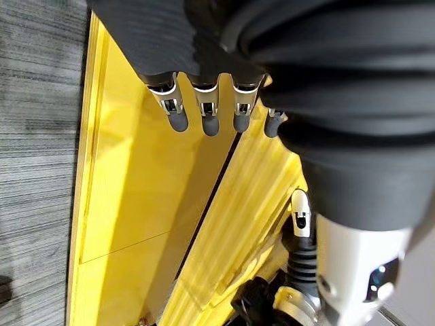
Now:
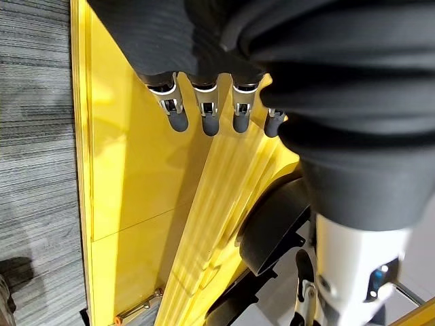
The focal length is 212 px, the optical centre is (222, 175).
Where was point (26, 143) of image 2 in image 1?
[25, 156]
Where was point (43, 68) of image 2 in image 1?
[54, 84]
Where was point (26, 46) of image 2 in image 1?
[39, 62]
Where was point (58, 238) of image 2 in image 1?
[43, 257]
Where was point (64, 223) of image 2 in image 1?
[52, 242]
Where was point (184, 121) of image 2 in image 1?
on the gripper
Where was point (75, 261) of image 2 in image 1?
[58, 283]
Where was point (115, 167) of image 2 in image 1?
[114, 185]
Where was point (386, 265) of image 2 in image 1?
on the gripper
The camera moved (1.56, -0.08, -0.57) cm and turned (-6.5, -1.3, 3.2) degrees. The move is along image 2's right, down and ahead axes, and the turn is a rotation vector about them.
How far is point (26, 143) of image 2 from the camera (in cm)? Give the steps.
Same point in image 1: (25, 156)
Lens distortion: small
Corrected for the turn = (25, 156) rotated by (6.5, 1.3, -3.2) degrees = (30, 143)
Parallax in x = 30 - 26 = 4 px, too small to triangulate
Estimated depth: about 52.0 cm
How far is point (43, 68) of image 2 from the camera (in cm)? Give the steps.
Same point in image 1: (54, 84)
Lens distortion: small
Corrected for the turn = (54, 84) rotated by (6.5, 1.3, -3.2) degrees = (47, 66)
Parallax in x = 47 - 43 = 4 px, too small to triangulate
Estimated depth: about 46.2 cm
